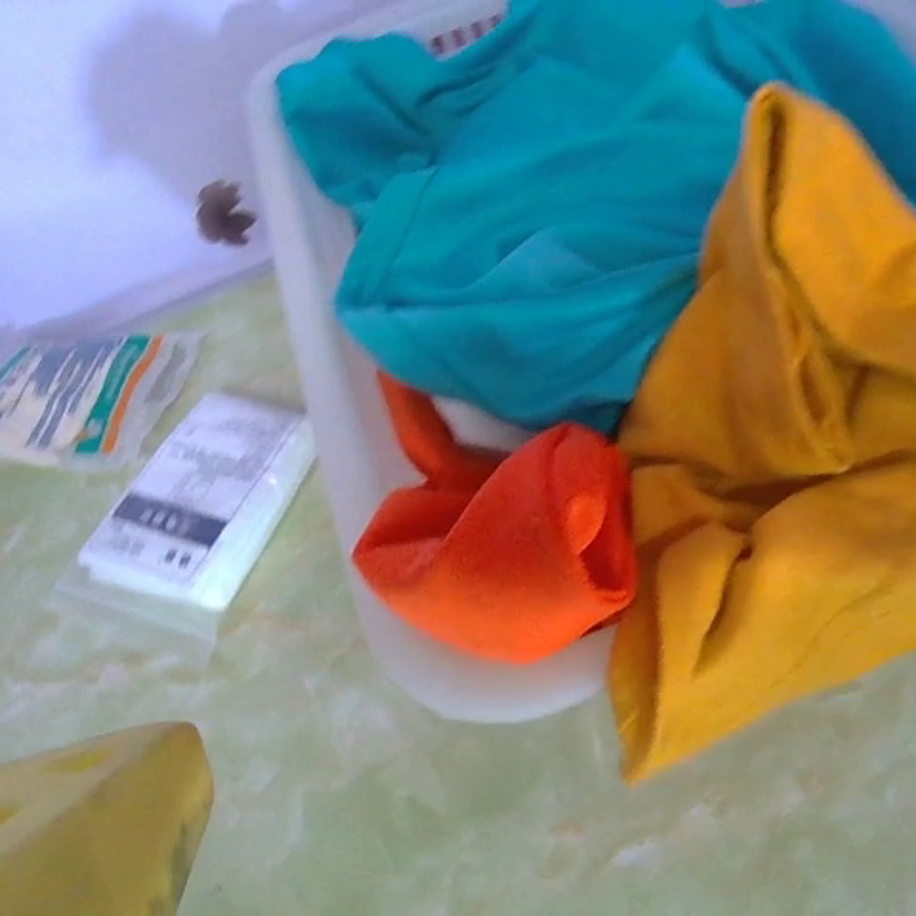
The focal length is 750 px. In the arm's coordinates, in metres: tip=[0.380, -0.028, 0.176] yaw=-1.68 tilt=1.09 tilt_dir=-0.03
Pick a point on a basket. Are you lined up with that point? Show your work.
Basket: pixel (312, 365)
Going straight down, the gripper lands at: (670, 905)
Error right in the picture ≈ -0.089 m
Error up in the picture ≈ 0.137 m
Picture right, in the arm's axes = (cos(yaw), sin(yaw)) = (cos(-1.68), sin(-1.68)) = (-0.109, -0.994)
Picture up, in the arm's axes = (-sin(yaw), cos(yaw)) = (0.994, -0.109)
Move = error right * picture right + error up * picture up = -0.089 * (-0.109, -0.994) + 0.137 * (0.994, -0.109) = (0.146, 0.074) m
Goal = tip + move = (0.380, -0.028) + (0.146, 0.074) = (0.526, 0.046) m
Length of the move = sqrt(0.146^2 + 0.074^2) = 0.164 m
Lined up (within 0.02 m)? 0.164 >= 0.02, so no
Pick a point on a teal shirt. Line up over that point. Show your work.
Teal shirt: pixel (521, 229)
Going straight down, the gripper lands at: (670, 905)
Error right in the picture ≈ -0.022 m
Error up in the picture ≈ 0.181 m
Picture right, in the arm's axes = (cos(yaw), sin(yaw)) = (cos(-1.68), sin(-1.68)) = (-0.109, -0.994)
Picture up, in the arm's axes = (-sin(yaw), cos(yaw)) = (0.994, -0.109)
Move = error right * picture right + error up * picture up = -0.022 * (-0.109, -0.994) + 0.181 * (0.994, -0.109) = (0.182, 0.002) m
Goal = tip + move = (0.380, -0.028) + (0.182, 0.002) = (0.562, -0.026) m
Length of the move = sqrt(0.182^2 + 0.002^2) = 0.182 m
Lined up to begin with (within 0.02 m)? 0.182 >= 0.02, so no
